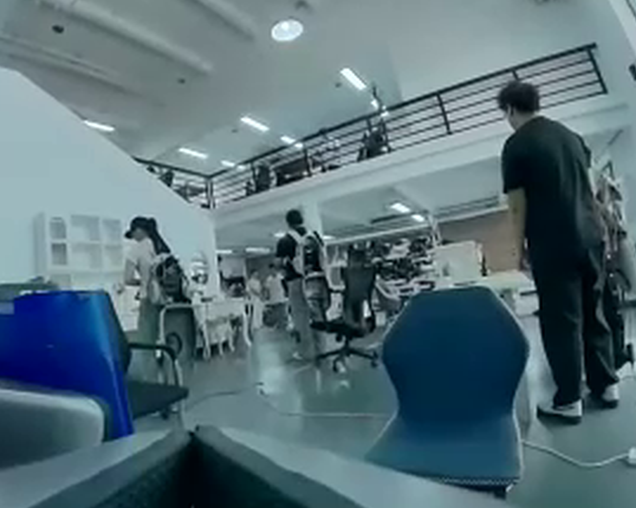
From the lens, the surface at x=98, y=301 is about 11.7 centimetres away.
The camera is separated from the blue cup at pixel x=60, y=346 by 10.0 centimetres.
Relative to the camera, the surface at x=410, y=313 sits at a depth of 122.7 centimetres.
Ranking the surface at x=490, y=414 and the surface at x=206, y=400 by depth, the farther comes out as the surface at x=206, y=400.
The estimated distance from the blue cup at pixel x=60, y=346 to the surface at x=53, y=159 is 389.1 centimetres.
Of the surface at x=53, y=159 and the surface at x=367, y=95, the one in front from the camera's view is the surface at x=53, y=159.
